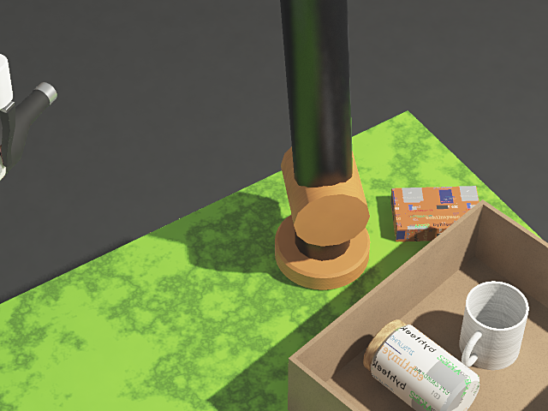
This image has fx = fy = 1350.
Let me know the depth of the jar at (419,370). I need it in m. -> 1.79 m
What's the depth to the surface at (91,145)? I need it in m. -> 3.25 m
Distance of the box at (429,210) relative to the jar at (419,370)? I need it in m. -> 0.35 m
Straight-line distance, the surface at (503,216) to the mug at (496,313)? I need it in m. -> 0.14 m
